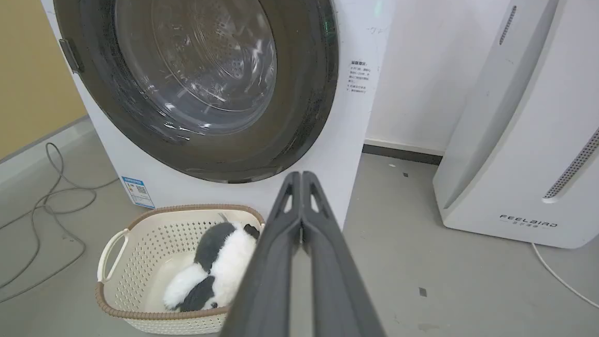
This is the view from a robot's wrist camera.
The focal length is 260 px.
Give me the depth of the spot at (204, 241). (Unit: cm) 53.8 centimeters.
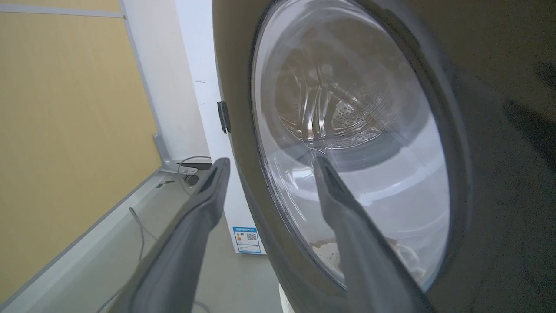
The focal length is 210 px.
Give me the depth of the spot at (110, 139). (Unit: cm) 81.6 centimeters.
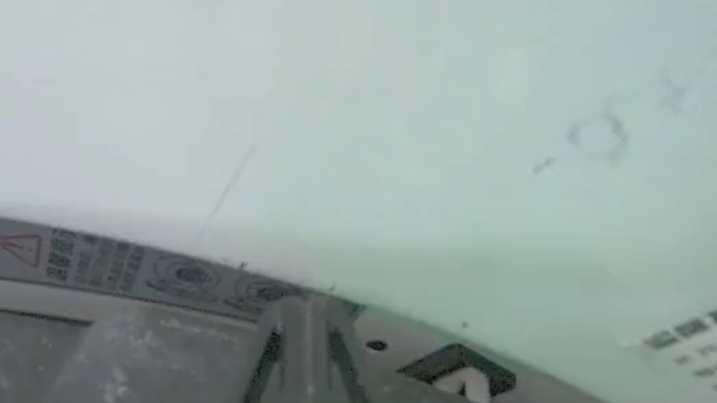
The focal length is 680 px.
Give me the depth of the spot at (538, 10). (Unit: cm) 7.2 centimeters.
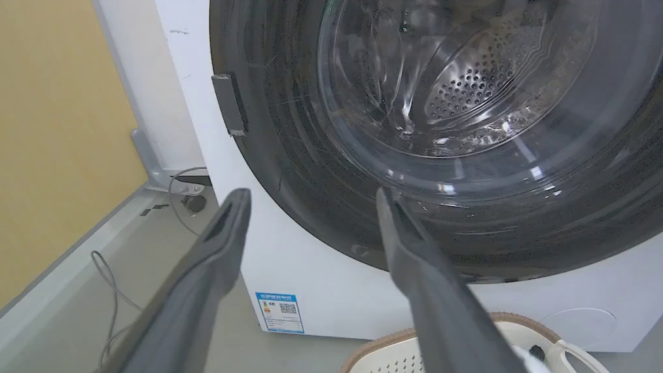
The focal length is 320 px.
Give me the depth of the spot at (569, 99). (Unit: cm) 33.4 centimeters.
